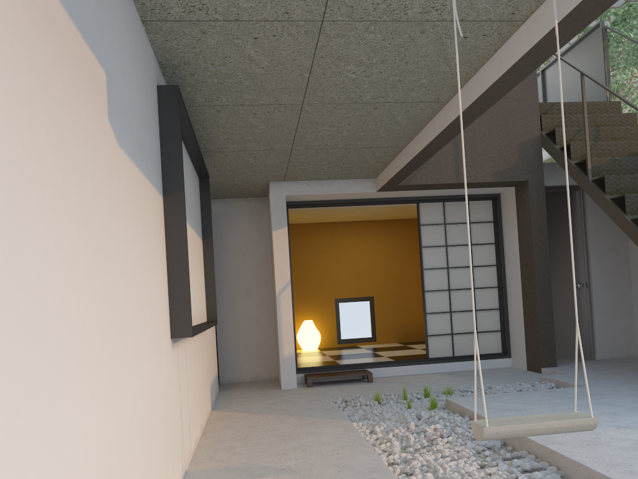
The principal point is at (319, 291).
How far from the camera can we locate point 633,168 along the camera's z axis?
5178mm

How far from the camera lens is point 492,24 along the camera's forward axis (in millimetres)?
2668

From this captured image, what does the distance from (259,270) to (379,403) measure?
251cm

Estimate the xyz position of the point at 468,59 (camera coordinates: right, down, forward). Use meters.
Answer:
(0.83, -1.29, 3.05)

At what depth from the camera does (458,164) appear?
18.8ft

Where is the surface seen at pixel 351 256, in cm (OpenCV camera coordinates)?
(54, -58, 910)

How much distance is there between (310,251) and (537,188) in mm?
4053

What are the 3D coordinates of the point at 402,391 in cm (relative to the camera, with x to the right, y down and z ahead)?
(72, 86, 473)

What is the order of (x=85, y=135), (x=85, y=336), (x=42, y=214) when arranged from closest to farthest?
(x=42, y=214) → (x=85, y=336) → (x=85, y=135)

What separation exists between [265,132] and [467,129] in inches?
102

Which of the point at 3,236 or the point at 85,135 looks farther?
the point at 85,135

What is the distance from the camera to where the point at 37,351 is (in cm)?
107

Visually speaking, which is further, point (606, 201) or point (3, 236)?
point (606, 201)

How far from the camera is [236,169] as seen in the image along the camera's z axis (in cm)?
520

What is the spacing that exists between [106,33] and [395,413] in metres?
3.35

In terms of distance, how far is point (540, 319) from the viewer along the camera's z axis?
5788mm

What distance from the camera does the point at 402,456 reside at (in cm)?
317

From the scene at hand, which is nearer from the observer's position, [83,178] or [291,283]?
[83,178]

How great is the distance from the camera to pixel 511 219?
6.23 meters

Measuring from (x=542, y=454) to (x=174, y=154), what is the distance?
2490 mm

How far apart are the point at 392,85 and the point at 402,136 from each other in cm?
109

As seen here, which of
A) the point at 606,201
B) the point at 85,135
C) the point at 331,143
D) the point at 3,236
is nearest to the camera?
the point at 3,236

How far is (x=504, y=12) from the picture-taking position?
2.55 m
